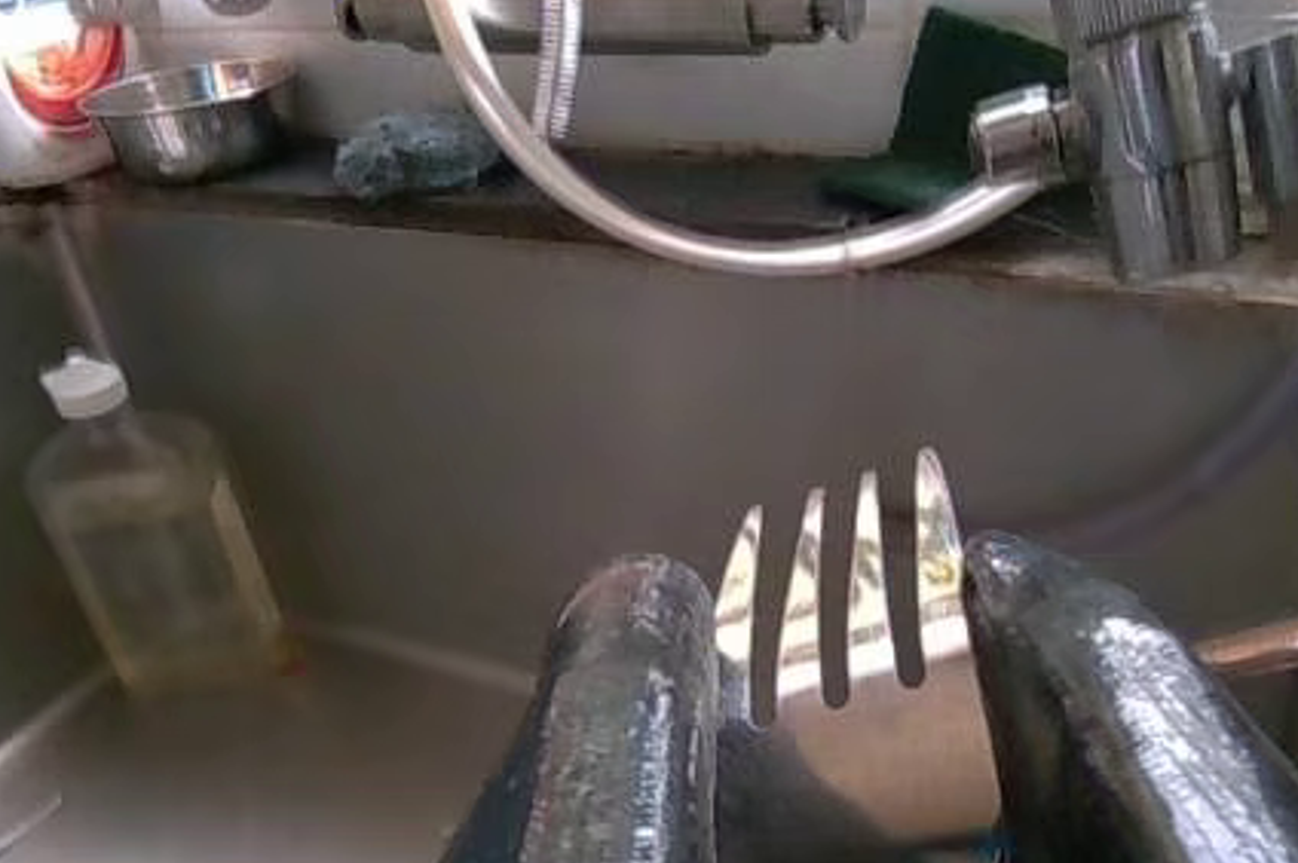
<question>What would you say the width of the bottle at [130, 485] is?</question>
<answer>3.2 inches</answer>
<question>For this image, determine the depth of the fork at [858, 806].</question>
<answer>3.7 inches</answer>
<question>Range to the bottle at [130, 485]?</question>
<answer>21.2 inches</answer>
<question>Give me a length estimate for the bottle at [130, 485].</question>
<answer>6.7 inches</answer>
